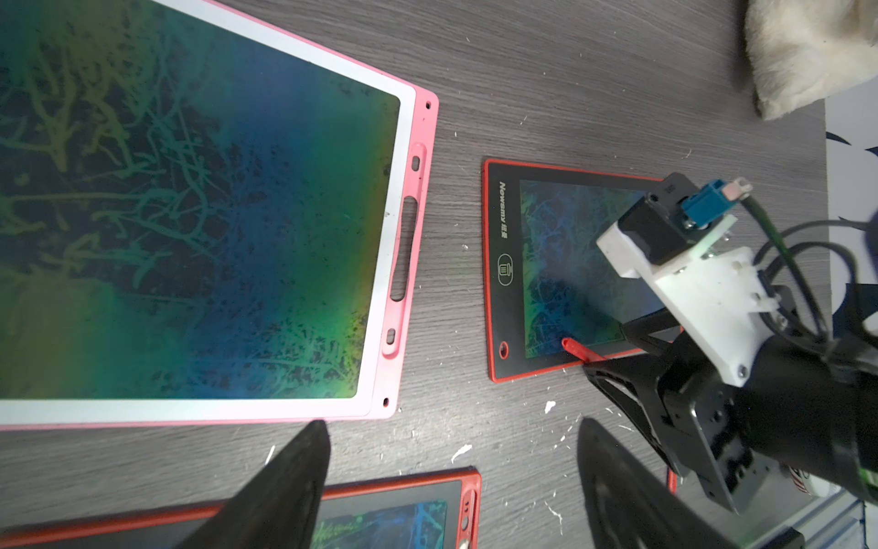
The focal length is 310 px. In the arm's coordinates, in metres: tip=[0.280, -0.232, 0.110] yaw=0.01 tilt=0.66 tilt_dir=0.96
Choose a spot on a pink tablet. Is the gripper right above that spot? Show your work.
Pink tablet: at (408, 142)
Going straight down, the gripper lands at: (378, 369)
Error right in the picture ≈ 0.017 m
Error up in the picture ≈ 0.128 m
Picture right, in the arm's axes = (cos(yaw), sin(yaw)) = (cos(0.01), sin(0.01)) = (1.000, 0.010)
Picture up, in the arm's axes = (-sin(yaw), cos(yaw)) = (-0.010, 1.000)
Move = error right × picture right + error up × picture up = 0.017 × (1.000, 0.010) + 0.128 × (-0.010, 1.000) = (0.016, 0.128) m
New position = tip + move = (0.280, -0.232) + (0.016, 0.128) = (0.296, -0.104) m
Length of the move = √(0.016² + 0.128²) = 0.129 m
Lined up (within 0.02 m)? 0.129 ≥ 0.02, so no
